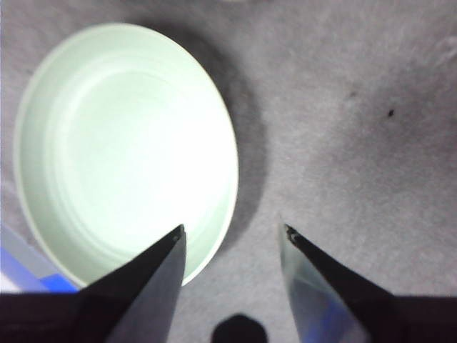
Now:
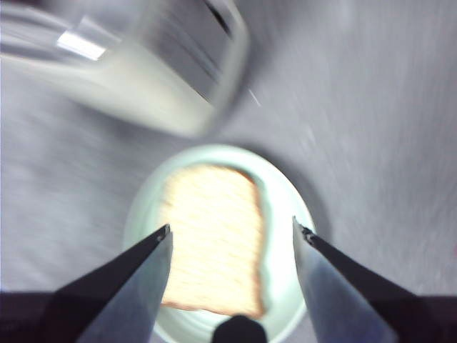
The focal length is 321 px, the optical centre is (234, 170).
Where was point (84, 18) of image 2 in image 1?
out of view
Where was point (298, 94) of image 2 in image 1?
out of view
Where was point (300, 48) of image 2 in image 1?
out of view
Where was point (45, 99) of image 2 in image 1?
out of view
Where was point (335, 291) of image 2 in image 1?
on the gripper
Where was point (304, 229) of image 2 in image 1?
on the gripper
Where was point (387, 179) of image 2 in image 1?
out of view
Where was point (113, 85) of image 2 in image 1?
out of view
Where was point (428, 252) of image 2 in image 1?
out of view
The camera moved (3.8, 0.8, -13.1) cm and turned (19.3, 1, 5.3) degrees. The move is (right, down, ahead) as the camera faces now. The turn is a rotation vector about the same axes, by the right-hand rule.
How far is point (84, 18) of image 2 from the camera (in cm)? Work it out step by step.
Match in image 1: out of view, so can't triangulate
Estimated depth ~ 19.8 cm
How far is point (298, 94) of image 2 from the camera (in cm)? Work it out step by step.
Match in image 1: out of view, so can't triangulate
Estimated depth ~ 33.7 cm
